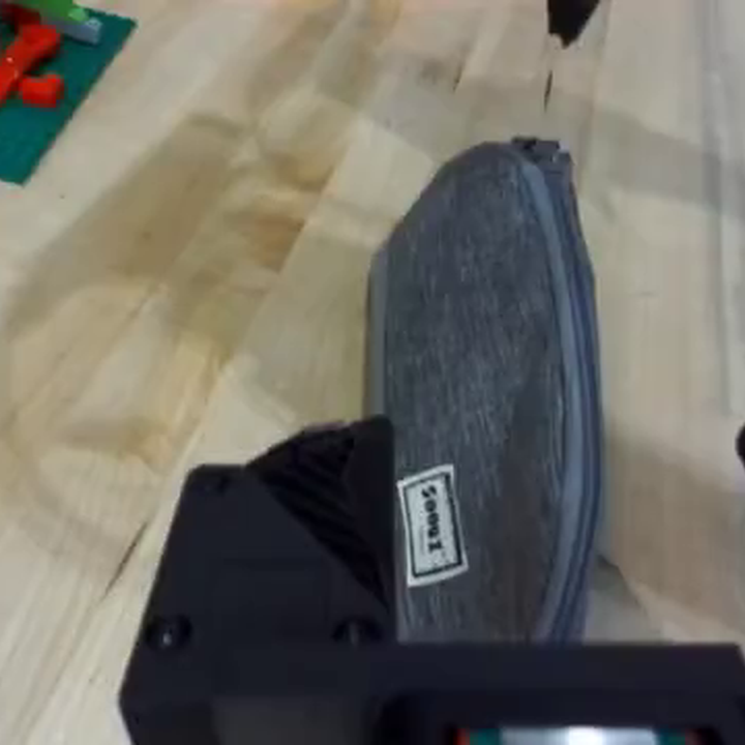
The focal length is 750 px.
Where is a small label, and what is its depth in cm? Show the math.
Location: (437, 557)
Opposite edges: (426, 470), (438, 581)
Apparent size = √((438 - 426)² + (581 - 470)²) = 112 px
Real size ≈ 3.6 cm
Distance = focal length × real size / apparent size = 750 × 3.6 / 112 = 24.1 cm
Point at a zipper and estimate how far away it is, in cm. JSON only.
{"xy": [549, 166], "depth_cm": 29.3}
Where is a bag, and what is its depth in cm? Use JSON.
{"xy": [483, 385], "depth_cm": 24.5}
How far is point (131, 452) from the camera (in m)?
0.286
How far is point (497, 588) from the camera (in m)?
0.213
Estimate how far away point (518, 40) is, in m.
0.542
